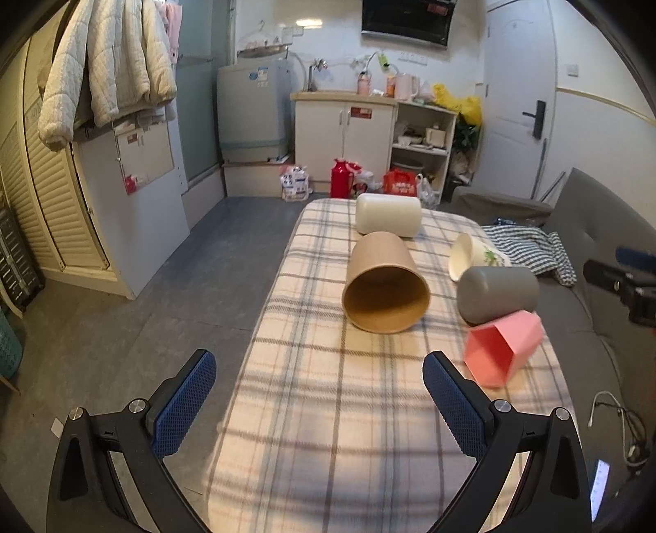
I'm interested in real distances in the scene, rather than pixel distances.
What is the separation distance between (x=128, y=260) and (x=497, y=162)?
2364 mm

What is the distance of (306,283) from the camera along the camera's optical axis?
319 millimetres

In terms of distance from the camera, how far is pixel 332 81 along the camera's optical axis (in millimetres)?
1608

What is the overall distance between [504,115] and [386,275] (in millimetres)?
1902

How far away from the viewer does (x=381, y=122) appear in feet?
4.897

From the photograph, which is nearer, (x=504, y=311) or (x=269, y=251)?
(x=504, y=311)

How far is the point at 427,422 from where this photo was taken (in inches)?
7.21

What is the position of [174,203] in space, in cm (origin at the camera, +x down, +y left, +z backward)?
(-44.3, 81.6, -121.4)

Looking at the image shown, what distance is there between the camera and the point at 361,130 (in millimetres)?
1552

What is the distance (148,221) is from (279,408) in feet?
4.024

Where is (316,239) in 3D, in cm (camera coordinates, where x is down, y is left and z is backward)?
(-6.7, 0.3, -40.2)

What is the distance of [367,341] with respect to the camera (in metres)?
0.255

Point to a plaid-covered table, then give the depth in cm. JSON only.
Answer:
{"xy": [328, 410], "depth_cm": 19.6}

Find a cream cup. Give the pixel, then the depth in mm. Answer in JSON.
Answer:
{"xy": [388, 214], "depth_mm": 377}

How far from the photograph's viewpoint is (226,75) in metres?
1.241

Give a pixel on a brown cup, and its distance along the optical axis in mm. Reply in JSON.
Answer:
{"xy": [386, 287], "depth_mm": 312}

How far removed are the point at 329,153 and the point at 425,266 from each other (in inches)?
63.84

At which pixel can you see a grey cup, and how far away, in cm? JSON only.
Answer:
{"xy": [498, 293], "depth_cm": 23.3}

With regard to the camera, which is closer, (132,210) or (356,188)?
(132,210)

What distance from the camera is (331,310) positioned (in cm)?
28.6

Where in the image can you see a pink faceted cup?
(504,347)

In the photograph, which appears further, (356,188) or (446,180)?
(446,180)

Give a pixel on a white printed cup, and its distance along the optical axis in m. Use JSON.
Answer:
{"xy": [472, 256], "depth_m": 0.287}
